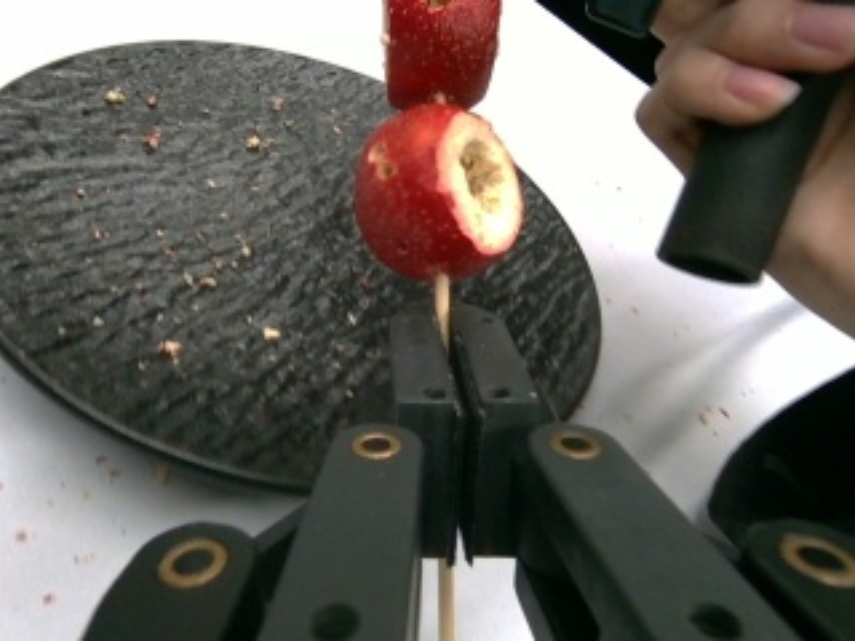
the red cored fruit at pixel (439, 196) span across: 2.6 cm.
